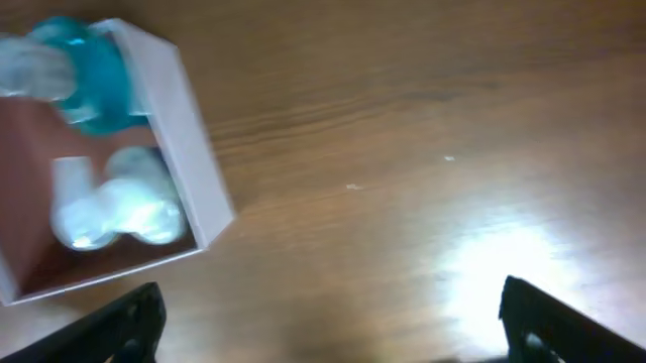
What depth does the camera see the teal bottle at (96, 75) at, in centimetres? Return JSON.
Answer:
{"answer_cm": 21.8}
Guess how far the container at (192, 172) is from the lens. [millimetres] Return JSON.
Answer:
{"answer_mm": 291}
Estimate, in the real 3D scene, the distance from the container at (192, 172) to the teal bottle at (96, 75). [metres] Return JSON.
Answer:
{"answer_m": 0.104}
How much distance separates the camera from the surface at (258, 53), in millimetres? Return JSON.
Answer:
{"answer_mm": 330}
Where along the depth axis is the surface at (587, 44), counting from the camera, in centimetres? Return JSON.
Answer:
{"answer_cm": 31.9}
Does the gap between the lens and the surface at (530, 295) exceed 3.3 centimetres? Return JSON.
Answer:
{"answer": true}
